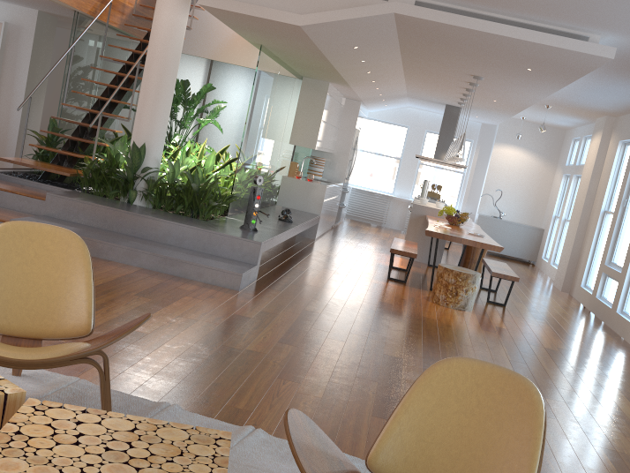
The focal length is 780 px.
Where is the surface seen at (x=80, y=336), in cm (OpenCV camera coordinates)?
(-100, 43, 339)

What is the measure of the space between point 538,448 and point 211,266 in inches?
180

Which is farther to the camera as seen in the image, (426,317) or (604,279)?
(604,279)

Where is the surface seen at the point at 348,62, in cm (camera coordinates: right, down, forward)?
(39, -196, 886)

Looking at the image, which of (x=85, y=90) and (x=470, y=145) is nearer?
(x=85, y=90)

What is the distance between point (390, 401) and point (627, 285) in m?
5.60

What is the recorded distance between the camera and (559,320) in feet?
29.1

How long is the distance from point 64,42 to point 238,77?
9.42ft

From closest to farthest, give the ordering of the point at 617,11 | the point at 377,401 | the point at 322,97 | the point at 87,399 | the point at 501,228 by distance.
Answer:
the point at 87,399 < the point at 377,401 < the point at 617,11 < the point at 322,97 < the point at 501,228

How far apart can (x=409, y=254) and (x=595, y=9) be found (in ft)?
13.1

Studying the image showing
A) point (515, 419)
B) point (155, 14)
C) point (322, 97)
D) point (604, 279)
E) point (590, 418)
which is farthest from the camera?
point (322, 97)

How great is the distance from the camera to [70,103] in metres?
9.86

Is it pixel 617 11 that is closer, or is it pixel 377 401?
pixel 377 401

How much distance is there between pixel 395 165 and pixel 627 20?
10.8 meters

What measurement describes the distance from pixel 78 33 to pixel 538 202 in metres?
9.53

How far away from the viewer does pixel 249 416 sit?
12.4 ft

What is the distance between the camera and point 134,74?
9919mm

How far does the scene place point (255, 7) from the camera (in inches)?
258

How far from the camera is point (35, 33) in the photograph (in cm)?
1137

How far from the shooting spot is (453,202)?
16.4 meters

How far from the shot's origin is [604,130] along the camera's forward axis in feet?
37.7

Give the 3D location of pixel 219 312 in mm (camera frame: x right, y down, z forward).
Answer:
(-701, 561, 5758)

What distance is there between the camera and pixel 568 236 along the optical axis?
1216 centimetres
